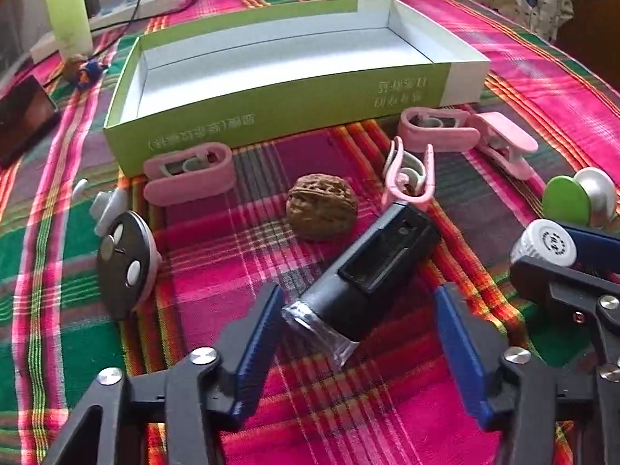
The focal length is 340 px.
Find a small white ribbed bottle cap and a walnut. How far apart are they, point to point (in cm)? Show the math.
Small white ribbed bottle cap: at (545, 238), depth ≈ 12.9 cm
Walnut: at (321, 201), depth ≈ 13.0 cm
Gap across the image ≈ 9.6 cm
Depth gap = 13.0 − 12.9 = 0.1 cm
Straight-line distance = √(gap across the image² + depth gap²) = √(9.6² + 0.1²) = 9.6 cm
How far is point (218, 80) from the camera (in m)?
0.221
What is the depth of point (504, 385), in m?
0.068
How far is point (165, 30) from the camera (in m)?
0.217
